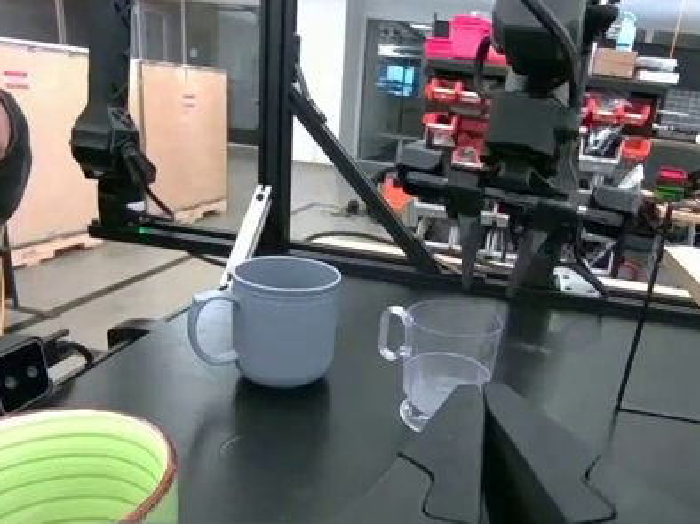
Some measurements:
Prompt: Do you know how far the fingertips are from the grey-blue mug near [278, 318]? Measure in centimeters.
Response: The grey-blue mug near [278, 318] lies roughly 35.1 cm from the fingertips.

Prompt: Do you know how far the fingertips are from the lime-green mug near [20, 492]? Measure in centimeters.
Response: The lime-green mug near [20, 492] lies roughly 20.1 cm from the fingertips.

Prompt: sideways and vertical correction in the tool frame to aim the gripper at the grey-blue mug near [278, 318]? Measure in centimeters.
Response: To center the grey-blue mug near [278, 318] on the tool axis, the gripper moves 12.1 cm left and 10.6 cm down.

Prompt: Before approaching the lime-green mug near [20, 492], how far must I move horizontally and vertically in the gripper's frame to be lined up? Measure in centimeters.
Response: In the tool frame, pointing the fingers straight at the lime-green mug near [20, 492] calls for a shift of 16.3 cm left and 8.6 cm down.

